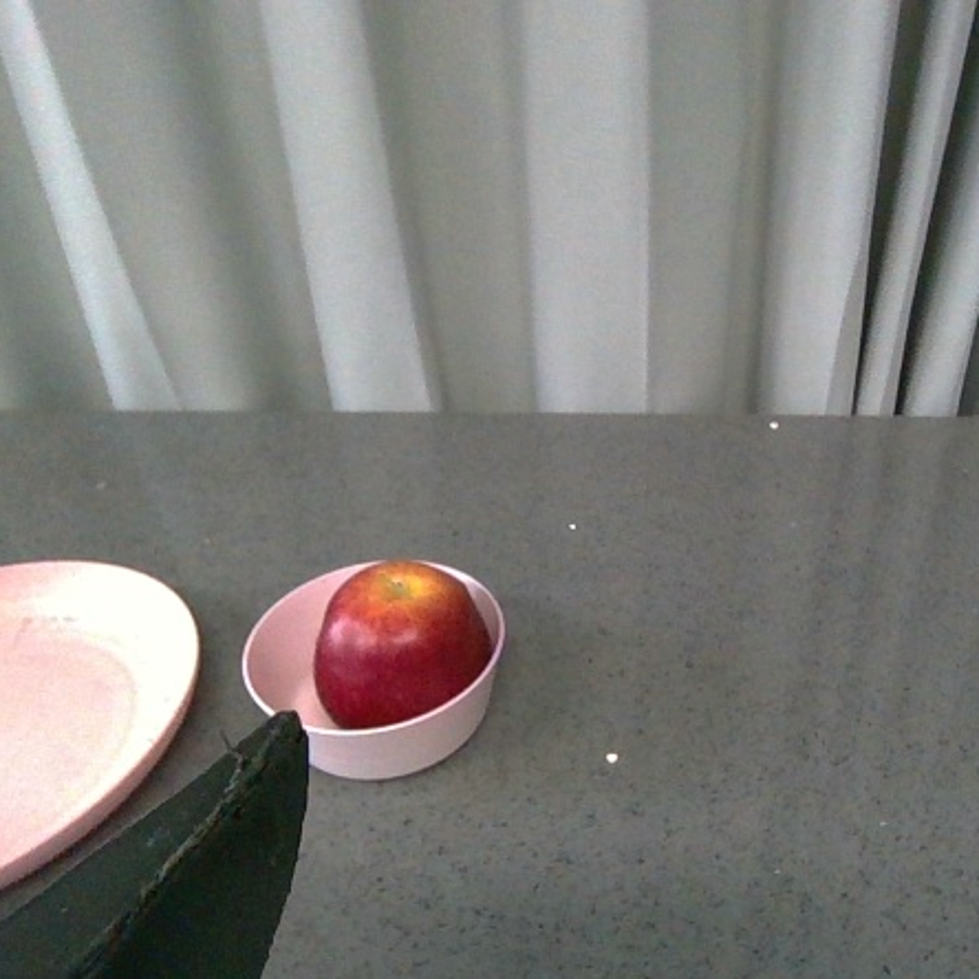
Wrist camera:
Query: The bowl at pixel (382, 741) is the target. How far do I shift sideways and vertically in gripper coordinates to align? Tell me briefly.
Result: Move 0.099 metres left and 0.187 metres down.
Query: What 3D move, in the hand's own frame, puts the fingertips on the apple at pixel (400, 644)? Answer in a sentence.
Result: Move the gripper 0.094 metres left, 0.159 metres down and 0.228 metres forward.
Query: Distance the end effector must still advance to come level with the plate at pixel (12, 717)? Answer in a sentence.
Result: The axial distance from the jaws to the plate at pixel (12, 717) is 0.249 metres.
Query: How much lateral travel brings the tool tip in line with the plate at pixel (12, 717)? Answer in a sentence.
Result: To line the gripper up with the plate at pixel (12, 717), it needs to move 0.296 metres left.
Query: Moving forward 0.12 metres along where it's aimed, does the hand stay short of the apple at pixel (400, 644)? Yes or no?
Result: yes
